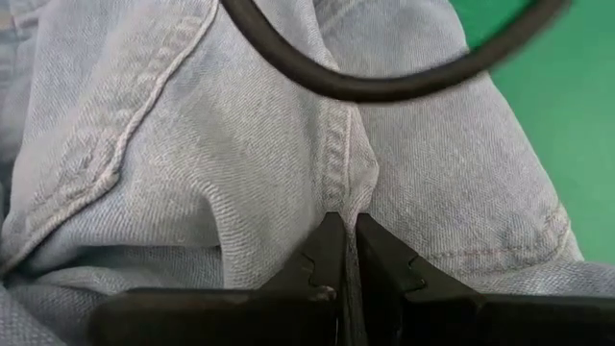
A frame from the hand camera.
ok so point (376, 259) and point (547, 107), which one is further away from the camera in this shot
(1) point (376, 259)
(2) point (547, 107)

2

